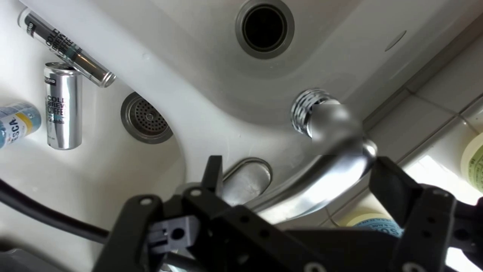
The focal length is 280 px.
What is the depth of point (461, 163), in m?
0.261
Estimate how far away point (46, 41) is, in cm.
45.0
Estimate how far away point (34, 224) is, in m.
0.457
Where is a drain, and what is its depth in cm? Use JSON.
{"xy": [146, 125], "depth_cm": 57.5}
